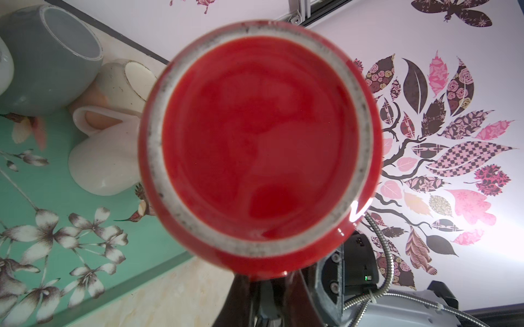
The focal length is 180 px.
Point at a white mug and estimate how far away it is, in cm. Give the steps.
Pixel: (104, 172)
Opposite edges: (103, 195), (104, 108)
Size in the image = √((104 - 103)² + (195 - 108)²) = 87 px
Actual size ≈ 11.1 cm
Depth = focal length · actual size / size in the image = 180 · 11.1 / 87 = 23.0 cm
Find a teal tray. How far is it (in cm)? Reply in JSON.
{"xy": [75, 258], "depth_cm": 21.2}
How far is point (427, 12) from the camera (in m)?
0.550
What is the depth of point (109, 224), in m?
0.256
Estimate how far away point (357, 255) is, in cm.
24.3
